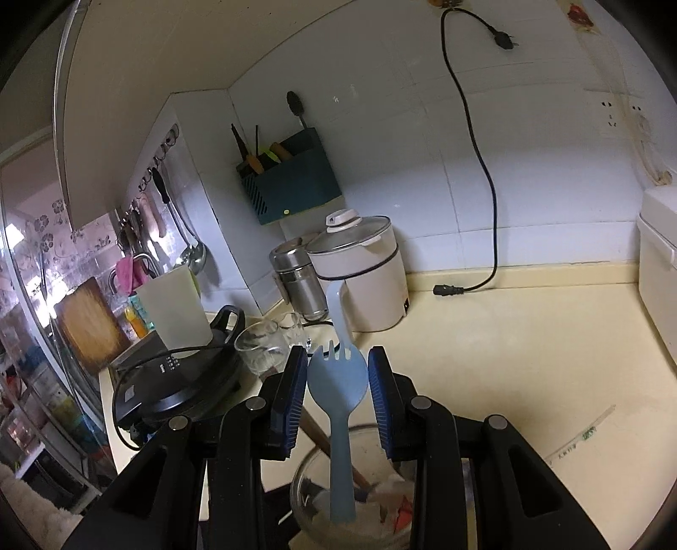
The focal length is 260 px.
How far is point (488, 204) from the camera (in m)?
0.403
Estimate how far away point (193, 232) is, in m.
0.622
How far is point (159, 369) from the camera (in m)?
0.433
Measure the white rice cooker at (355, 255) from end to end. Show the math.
Actual size ~ 23.4 cm
Endpoints: (340, 210), (380, 330)
Size in pixels = sqrt((380 - 340)**2 + (330 - 210)**2) = 126 px
